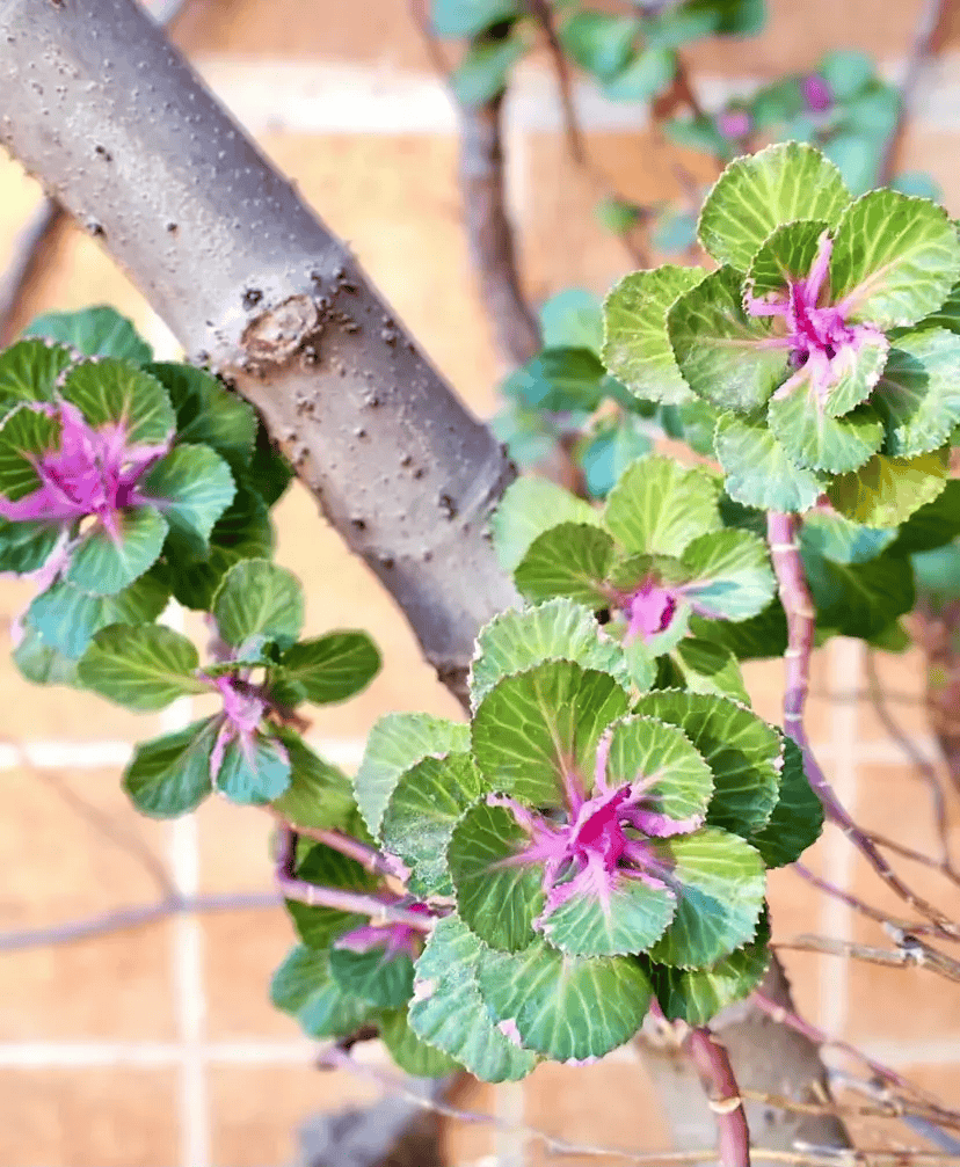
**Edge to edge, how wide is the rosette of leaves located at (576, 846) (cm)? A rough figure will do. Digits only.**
14

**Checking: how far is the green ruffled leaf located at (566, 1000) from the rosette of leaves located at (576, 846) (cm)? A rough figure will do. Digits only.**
5

